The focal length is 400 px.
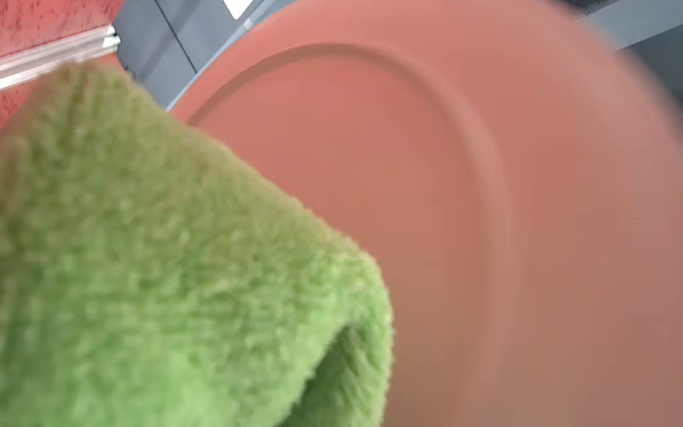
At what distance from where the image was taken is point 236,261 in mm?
59

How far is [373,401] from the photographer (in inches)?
2.83

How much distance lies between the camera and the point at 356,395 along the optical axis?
0.070 meters

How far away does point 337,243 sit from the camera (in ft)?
0.222

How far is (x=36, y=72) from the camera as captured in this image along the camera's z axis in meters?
0.607

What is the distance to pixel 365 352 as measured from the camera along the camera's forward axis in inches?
2.78

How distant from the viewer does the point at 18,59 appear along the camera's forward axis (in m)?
0.573

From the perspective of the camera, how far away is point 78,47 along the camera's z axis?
0.645 meters
